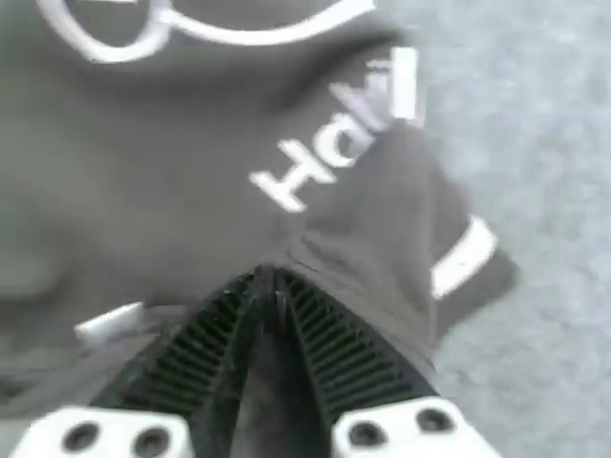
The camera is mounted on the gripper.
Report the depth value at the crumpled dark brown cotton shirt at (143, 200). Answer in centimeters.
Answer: approx. 13.3 centimeters
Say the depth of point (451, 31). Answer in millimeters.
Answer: approx. 135 millimeters
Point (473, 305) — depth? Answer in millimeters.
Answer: approx. 160 millimeters
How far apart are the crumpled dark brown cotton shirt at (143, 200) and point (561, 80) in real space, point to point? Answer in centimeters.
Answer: approx. 14.1 centimeters
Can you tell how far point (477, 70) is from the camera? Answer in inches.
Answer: approx. 5.5 inches
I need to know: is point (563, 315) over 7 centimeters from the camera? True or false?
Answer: true
